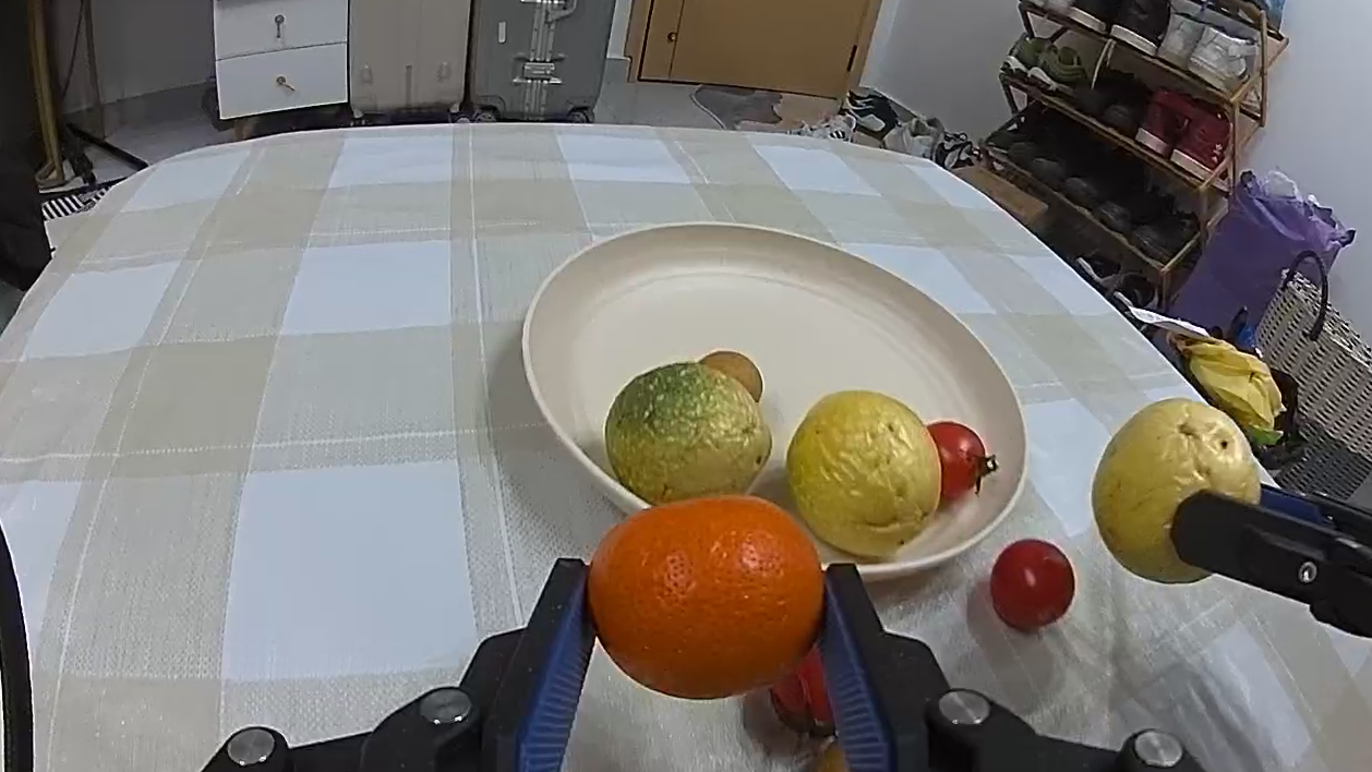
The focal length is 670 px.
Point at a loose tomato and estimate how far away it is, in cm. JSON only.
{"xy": [1032, 584], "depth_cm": 19.2}
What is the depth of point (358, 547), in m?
0.179
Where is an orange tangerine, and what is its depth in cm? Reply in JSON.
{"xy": [707, 598], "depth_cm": 9.9}
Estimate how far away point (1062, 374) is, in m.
0.338
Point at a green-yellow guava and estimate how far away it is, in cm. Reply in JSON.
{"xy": [687, 432], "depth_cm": 18.3}
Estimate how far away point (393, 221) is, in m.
0.316
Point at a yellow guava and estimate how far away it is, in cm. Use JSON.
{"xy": [863, 472], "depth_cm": 18.6}
